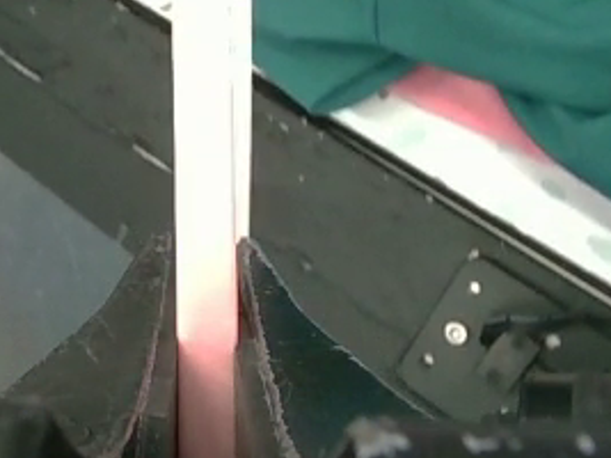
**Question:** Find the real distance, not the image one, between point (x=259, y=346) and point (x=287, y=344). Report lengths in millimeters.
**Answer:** 3 millimeters

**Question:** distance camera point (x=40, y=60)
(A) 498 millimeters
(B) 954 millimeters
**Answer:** (A)

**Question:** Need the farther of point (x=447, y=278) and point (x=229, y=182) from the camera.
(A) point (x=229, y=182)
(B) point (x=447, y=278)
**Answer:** (B)

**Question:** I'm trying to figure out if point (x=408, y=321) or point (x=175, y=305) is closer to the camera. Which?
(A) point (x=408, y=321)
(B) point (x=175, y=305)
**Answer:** (B)

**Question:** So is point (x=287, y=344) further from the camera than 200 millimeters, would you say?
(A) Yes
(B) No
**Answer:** (B)

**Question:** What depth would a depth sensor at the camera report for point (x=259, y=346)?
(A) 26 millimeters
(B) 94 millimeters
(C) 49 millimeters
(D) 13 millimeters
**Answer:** (B)

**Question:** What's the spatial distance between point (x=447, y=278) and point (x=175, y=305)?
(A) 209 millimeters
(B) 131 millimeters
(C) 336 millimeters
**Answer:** (C)

